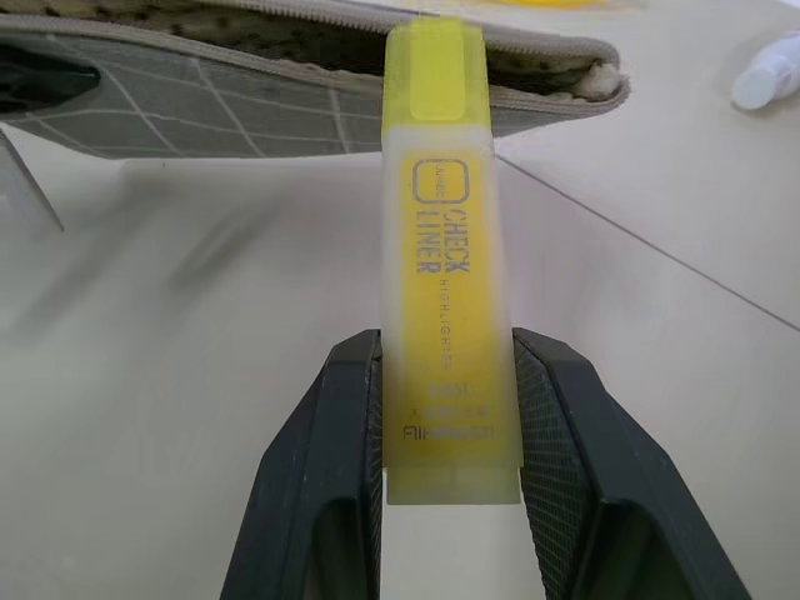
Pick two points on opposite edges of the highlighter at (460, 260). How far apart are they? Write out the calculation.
Real size: about 2.3 cm
Endpoints: (384, 262), (503, 260)
Size in the image = sqrt((503 - 384)^2 + (262 - 260)^2) = 119 px
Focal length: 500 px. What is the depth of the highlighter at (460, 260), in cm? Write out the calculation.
Depth = focal length * real size / size in the image = 500 * 2.3 / 119 = 9.7 cm
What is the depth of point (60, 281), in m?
0.216
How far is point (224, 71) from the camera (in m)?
0.136
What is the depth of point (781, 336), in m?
0.232
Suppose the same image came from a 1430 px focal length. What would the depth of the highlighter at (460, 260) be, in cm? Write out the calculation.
Depth = focal length * real size / size in the image = 1430 * 2.3 / 119 = 27.6 cm
